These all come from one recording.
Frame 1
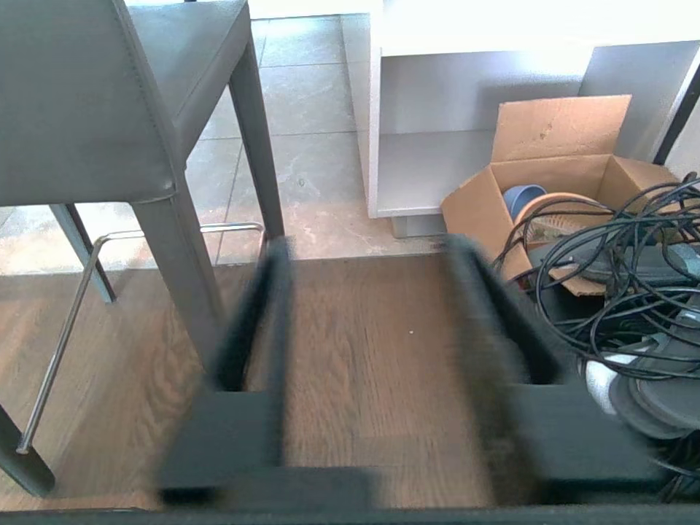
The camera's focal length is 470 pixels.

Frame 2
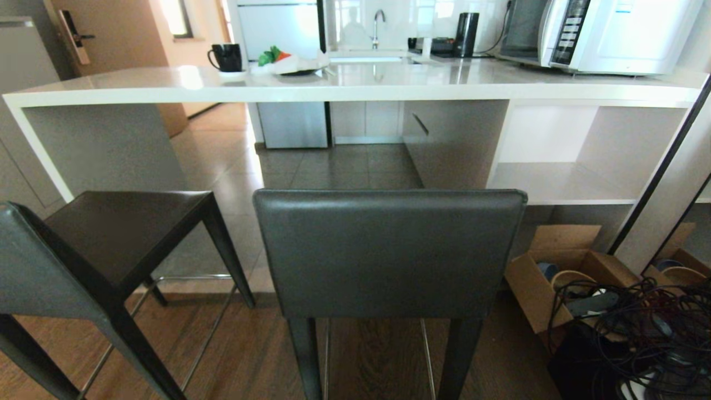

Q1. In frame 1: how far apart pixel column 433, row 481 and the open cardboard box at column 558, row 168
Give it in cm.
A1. 65.7 centimetres

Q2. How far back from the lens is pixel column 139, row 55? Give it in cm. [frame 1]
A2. 31.2 centimetres

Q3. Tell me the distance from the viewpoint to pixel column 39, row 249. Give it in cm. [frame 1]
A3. 114.4 centimetres

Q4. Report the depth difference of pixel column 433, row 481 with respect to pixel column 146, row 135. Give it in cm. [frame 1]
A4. 39.6 centimetres

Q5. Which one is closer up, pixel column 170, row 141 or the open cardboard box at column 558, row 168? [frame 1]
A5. pixel column 170, row 141

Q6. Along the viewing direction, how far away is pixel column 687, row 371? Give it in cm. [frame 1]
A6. 50.3 centimetres

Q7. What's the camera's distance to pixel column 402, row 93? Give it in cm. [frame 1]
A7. 120.9 centimetres

